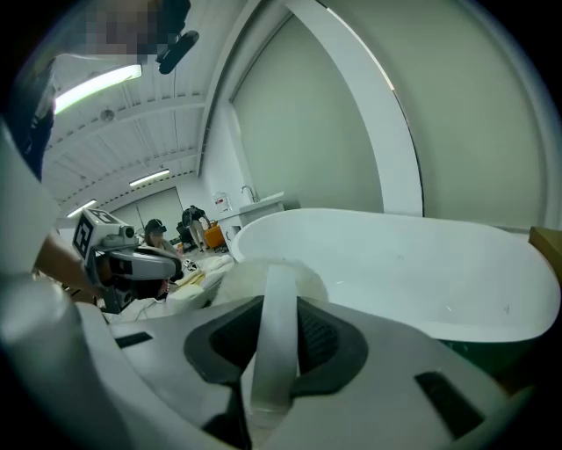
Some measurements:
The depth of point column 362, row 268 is 0.704 meters.
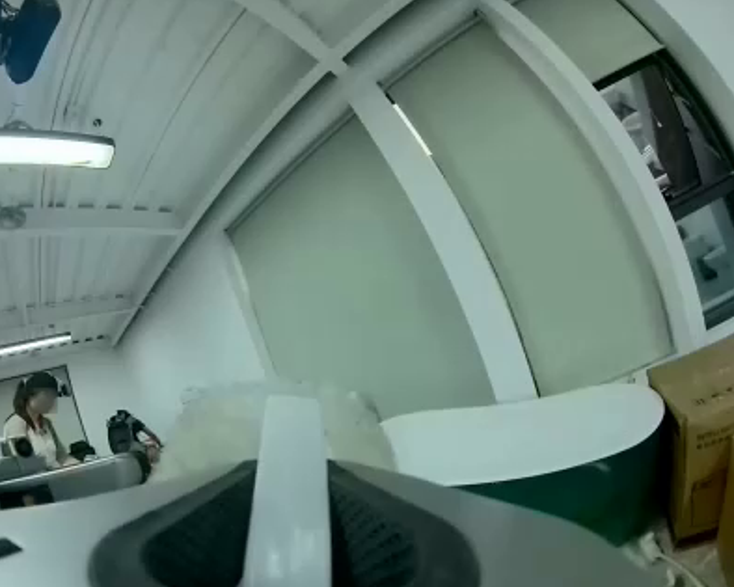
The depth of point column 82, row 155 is 0.877 meters.
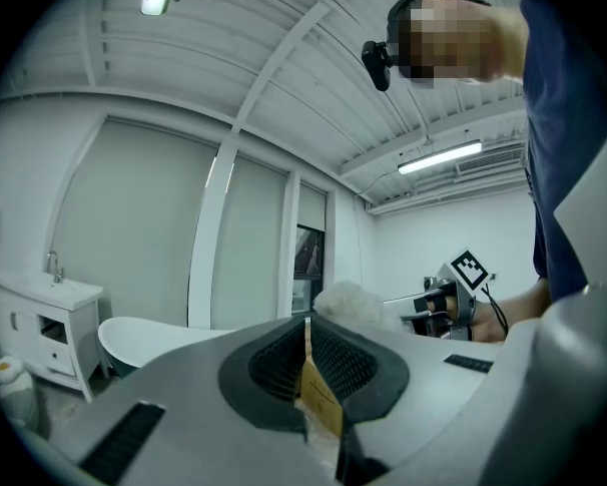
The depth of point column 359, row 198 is 2.978 meters.
